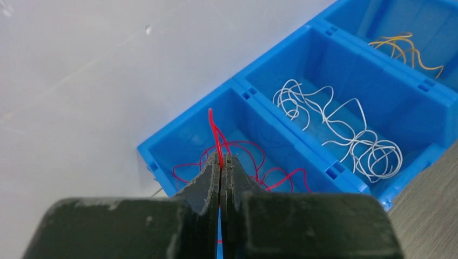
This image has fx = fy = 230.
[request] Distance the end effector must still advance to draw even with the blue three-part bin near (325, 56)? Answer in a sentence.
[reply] Ignoring sideways offset, the blue three-part bin is ahead of the fingertips along the gripper's pointing direction by 0.226 m.
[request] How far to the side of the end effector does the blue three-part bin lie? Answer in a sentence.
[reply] Laterally, the blue three-part bin lies away from the gripper tips by 0.148 m to the right.
